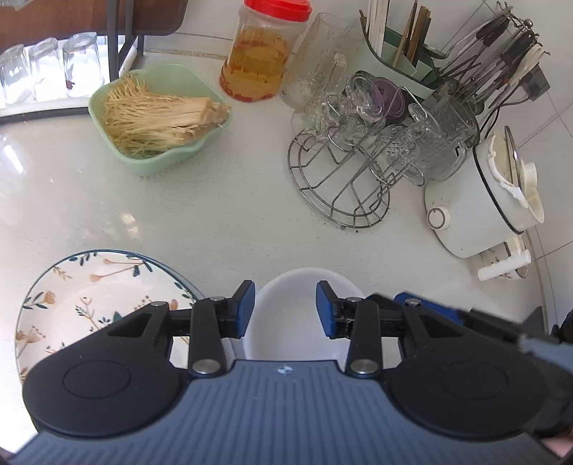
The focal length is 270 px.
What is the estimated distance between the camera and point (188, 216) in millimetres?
270

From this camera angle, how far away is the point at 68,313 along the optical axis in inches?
6.35

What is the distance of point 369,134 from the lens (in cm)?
33.1

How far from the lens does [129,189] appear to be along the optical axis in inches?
10.05

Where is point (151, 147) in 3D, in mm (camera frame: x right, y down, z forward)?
(-131, -75, 231)

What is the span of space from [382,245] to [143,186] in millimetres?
310

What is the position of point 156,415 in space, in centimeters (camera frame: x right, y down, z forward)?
(-2.7, 3.9, 4.0)

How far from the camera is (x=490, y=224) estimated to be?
1.052 ft

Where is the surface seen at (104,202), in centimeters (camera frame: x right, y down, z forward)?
(-19.3, -2.3, 23.8)

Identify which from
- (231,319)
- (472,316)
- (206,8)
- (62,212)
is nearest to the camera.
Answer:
(231,319)

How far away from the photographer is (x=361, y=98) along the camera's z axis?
274 millimetres

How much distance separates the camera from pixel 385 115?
0.927 ft

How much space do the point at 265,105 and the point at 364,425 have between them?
41.6 centimetres

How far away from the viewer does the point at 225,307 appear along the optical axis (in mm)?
101

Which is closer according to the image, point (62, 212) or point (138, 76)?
point (62, 212)

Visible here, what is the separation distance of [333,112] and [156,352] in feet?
0.99

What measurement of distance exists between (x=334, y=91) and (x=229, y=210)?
7.83 inches

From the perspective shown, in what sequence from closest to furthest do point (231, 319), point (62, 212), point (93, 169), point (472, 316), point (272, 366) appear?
point (272, 366), point (231, 319), point (472, 316), point (62, 212), point (93, 169)

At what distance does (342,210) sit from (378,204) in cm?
6.4

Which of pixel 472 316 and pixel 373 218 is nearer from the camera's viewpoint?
pixel 472 316

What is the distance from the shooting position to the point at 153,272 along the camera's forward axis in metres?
0.19

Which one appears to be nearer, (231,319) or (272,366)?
(272,366)

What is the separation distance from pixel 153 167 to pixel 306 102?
0.27 metres
